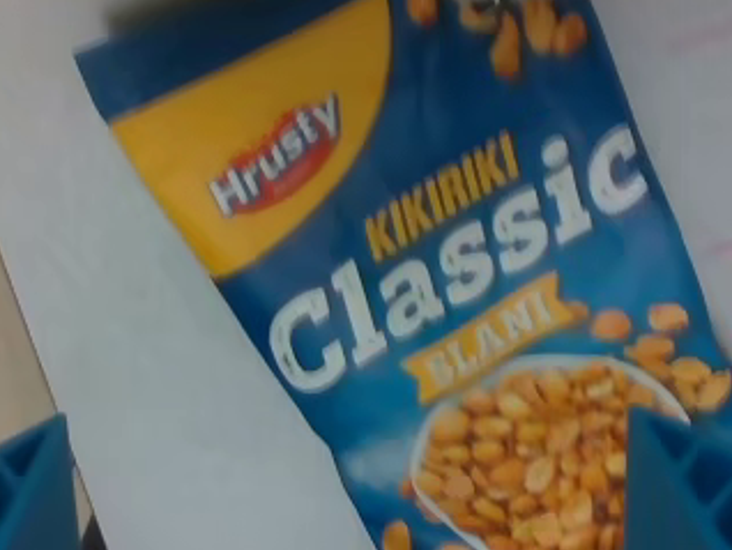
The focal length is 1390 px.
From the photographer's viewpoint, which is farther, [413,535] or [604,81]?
[413,535]

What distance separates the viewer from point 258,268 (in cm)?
41.5

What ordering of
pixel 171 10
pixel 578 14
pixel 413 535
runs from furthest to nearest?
pixel 413 535
pixel 171 10
pixel 578 14

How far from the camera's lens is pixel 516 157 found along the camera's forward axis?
0.40 metres

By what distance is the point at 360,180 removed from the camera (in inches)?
15.97

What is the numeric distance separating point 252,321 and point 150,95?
0.07m

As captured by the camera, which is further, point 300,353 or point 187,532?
point 187,532

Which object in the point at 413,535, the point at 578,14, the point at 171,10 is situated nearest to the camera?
the point at 578,14

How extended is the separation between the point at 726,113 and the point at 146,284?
18.8 cm

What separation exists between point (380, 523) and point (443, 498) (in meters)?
0.03

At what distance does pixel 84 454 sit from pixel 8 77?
0.13m

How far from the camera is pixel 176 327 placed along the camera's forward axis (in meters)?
0.45

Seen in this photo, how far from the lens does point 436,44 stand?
39.4 centimetres

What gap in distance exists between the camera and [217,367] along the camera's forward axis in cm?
45.7

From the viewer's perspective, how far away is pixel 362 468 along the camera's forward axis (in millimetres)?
443

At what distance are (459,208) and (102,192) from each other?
115mm

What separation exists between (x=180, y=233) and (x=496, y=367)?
10.3cm

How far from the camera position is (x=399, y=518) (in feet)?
1.49

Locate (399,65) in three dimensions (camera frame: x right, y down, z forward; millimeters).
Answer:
(9, -58, 396)

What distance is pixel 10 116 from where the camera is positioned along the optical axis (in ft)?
1.42

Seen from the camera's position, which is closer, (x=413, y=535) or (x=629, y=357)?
(x=629, y=357)

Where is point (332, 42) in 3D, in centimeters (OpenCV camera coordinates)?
(-0.9, -6.5, 39.4)

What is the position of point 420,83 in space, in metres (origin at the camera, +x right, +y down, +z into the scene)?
(0.015, -0.054, 0.397)
